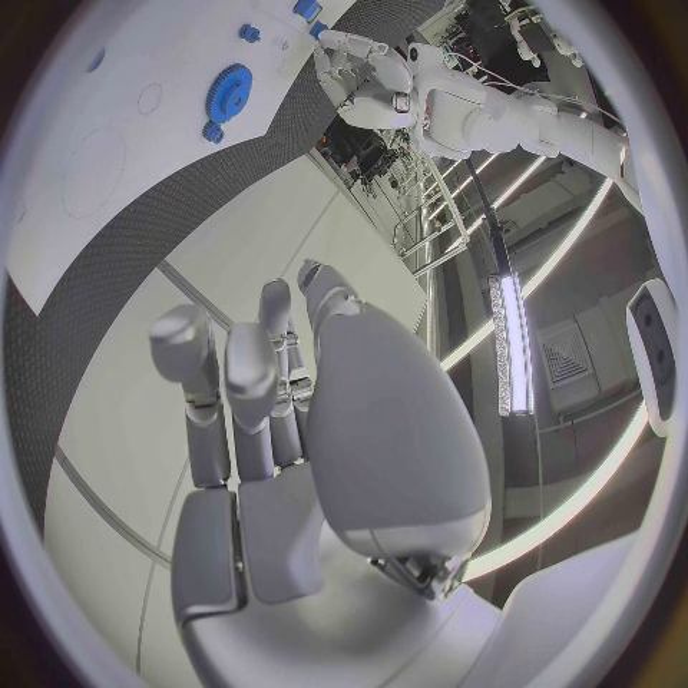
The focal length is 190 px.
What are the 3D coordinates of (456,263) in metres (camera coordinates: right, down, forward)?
(1.548, -0.838, 2.148)

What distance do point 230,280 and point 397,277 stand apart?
978 millimetres

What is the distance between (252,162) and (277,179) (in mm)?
683

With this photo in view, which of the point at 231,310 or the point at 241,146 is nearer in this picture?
the point at 241,146

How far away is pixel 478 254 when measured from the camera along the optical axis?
6.249ft

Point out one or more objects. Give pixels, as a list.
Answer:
- board [102, 159]
- blue gear [228, 93]

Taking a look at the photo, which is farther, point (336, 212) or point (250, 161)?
point (336, 212)

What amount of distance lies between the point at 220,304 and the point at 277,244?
38.7cm

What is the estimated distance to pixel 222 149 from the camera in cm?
19.6

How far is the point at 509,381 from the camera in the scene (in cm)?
43.1

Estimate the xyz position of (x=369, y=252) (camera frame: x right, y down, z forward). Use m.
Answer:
(0.186, -0.427, 1.081)

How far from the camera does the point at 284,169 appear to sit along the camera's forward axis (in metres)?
0.84

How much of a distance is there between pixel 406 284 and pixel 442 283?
1.42m

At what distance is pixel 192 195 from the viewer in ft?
0.68

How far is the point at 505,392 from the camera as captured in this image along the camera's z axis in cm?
43.3

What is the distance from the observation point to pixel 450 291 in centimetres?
212.7

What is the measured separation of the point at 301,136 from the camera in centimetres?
41.2

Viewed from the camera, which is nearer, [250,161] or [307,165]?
[250,161]
